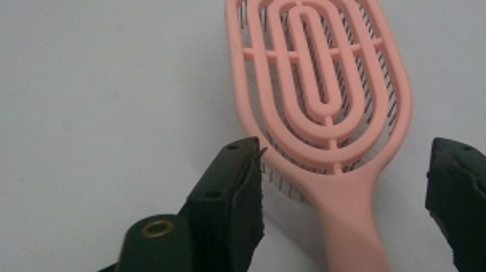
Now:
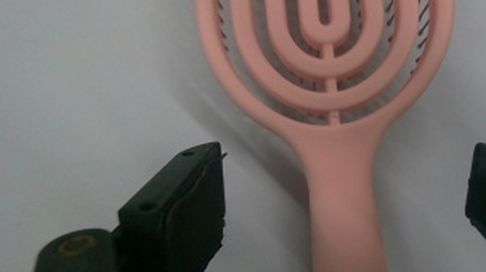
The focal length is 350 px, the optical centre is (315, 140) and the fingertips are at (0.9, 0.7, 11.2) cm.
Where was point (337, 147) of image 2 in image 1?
[342, 189]
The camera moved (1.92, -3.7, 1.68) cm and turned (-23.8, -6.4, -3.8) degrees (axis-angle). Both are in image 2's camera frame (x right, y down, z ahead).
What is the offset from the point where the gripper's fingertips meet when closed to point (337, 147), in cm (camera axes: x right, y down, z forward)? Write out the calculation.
In image 1: (342, 189)
Lens distortion: small
Corrected for the turn = (342, 189) rotated by (23.8, 6.4, 3.8) degrees = (385, 44)
Disparity in y = 44 - 147 = -103 px
Pixels from centre = 44 - 140 = -96 px
Depth = (focal length × move down - pixels from centre × move ahead) / disparity = (350 × (-3.7) - (-96) × 1.68) / (-103) = (-1295 - (-161.28)) / (-103) = -1133.72 / (-103) = 11.0 cm
Right of the camera = (x - centre x) × depth / focal length = (337 - 315) × 11.0 / 350 = 0.7 cm
Down from the camera = (y - centre y) × depth / focal length = (147 - 140) × 11.0 / 350 = 0.2 cm
From the fingertips = (right, down, depth) - fingertips = (0.7, 0.2, 11.0) - (0.9, 0.7, 11.2) = (-0.2, -0.5, -0.2) cm
Is that point where the fingertips would close? yes
